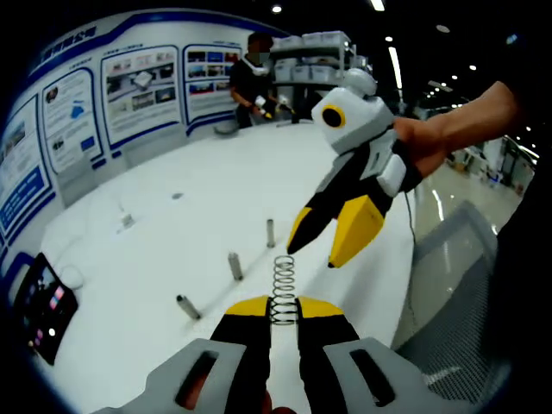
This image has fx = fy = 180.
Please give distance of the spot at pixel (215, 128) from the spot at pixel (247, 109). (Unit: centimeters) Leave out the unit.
49.3
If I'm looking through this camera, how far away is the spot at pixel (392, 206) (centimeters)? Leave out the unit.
43.2
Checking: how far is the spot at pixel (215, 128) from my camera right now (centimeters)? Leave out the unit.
100.7
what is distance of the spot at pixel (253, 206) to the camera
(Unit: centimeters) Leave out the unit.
43.3
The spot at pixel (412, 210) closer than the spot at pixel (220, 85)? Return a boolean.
true
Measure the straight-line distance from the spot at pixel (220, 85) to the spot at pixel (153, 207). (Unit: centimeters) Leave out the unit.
233.0
